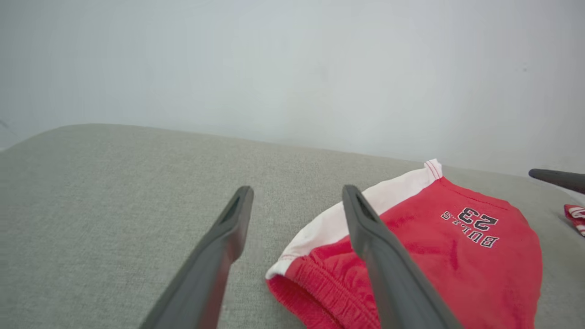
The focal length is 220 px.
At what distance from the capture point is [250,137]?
63.1 centimetres

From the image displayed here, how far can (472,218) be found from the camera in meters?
0.248

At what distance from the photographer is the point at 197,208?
223 millimetres

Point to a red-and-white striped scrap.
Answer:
(577, 215)

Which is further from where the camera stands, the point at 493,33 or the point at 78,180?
the point at 493,33

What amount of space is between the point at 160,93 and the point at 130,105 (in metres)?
0.096

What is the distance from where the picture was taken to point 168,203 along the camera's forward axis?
0.223m

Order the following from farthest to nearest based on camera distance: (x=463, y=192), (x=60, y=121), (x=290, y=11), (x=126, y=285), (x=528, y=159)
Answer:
1. (x=528, y=159)
2. (x=60, y=121)
3. (x=290, y=11)
4. (x=463, y=192)
5. (x=126, y=285)

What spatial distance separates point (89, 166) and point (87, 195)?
0.057m

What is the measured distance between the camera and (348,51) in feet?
1.699

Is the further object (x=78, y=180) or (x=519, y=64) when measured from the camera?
(x=519, y=64)

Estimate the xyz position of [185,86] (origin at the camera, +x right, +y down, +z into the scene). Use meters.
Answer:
(-0.256, -0.179, 0.554)

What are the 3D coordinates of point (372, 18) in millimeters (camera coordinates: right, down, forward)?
(185, -308, 483)

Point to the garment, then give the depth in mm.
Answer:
[425,256], 195 mm

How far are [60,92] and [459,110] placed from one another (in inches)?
42.20

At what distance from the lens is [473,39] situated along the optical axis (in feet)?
1.663

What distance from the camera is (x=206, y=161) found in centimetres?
29.6

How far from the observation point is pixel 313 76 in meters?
0.546

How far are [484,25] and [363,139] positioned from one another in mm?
385
